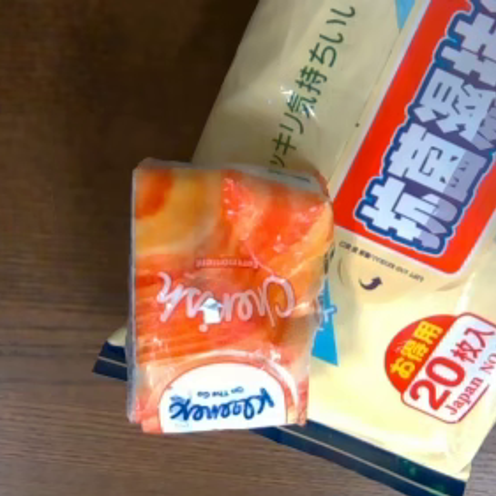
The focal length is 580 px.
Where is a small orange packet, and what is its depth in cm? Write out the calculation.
Position in the image: (233, 223)
Edges: (225, 427), (234, 166)
Apparent span = √((234 - 225)² + (427 - 166)²) = 261 px
True span ≈ 7.2 cm
Distance = focal length · true span / apparent span = 580 · 7.2 / 261 = 16.0 cm
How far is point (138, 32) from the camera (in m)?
0.182
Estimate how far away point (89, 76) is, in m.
0.186
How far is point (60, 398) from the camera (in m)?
0.216
